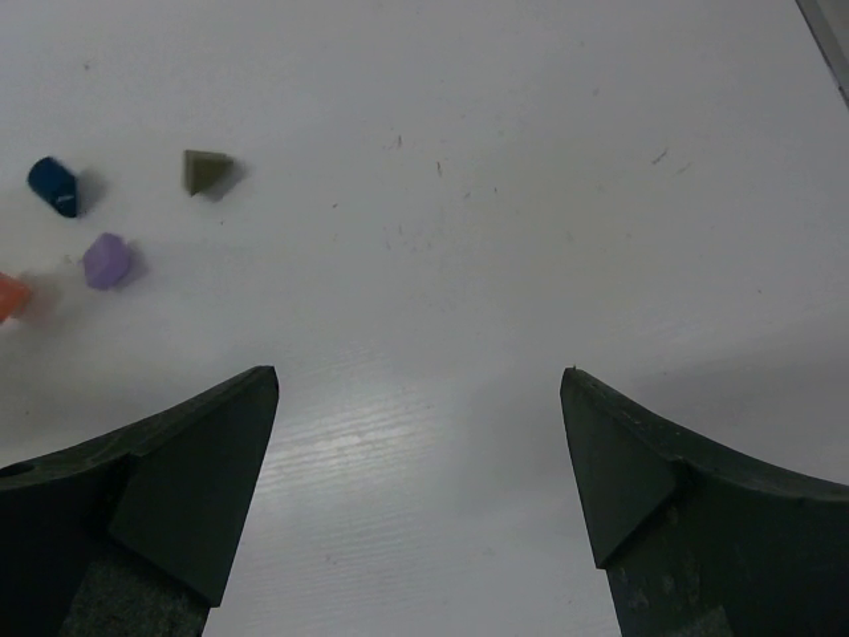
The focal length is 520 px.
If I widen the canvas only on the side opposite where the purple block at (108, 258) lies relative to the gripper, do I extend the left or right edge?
Right.
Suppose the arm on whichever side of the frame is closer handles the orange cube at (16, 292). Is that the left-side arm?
Yes.
